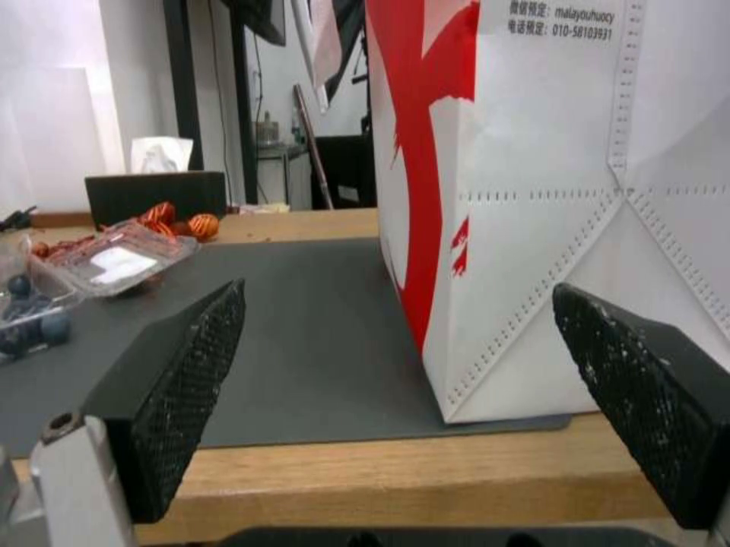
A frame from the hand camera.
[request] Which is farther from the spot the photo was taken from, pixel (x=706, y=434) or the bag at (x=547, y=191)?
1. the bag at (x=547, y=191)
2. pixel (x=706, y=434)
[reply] 1. the bag at (x=547, y=191)
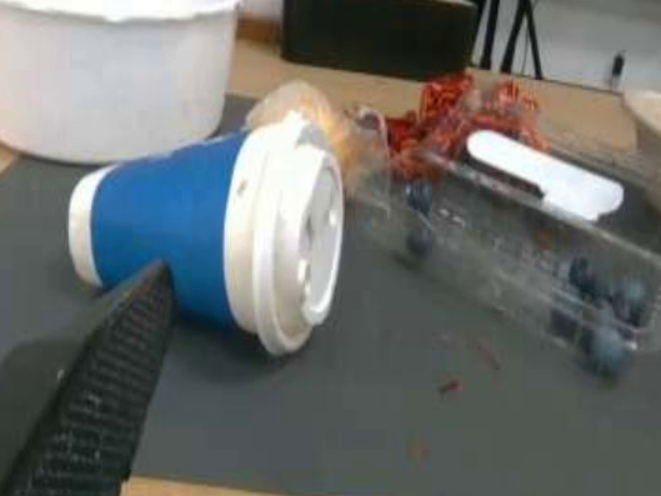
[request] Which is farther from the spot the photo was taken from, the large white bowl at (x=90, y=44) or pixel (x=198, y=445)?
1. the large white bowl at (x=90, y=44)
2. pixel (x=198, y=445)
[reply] 1. the large white bowl at (x=90, y=44)
